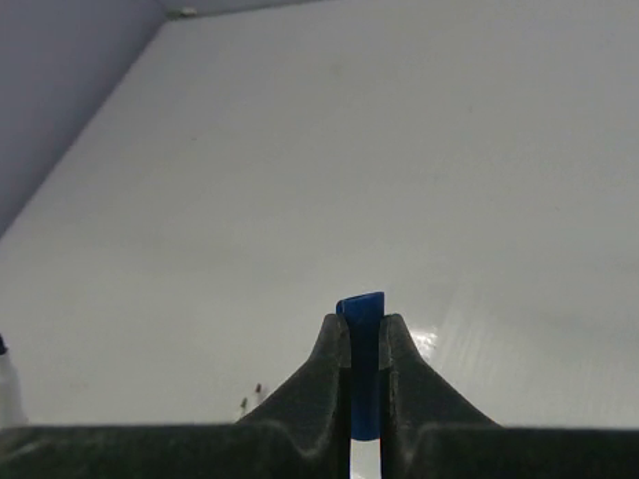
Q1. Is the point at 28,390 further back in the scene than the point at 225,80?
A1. No.

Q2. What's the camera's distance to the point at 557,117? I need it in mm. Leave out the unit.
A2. 386

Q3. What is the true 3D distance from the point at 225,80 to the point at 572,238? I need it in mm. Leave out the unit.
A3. 459

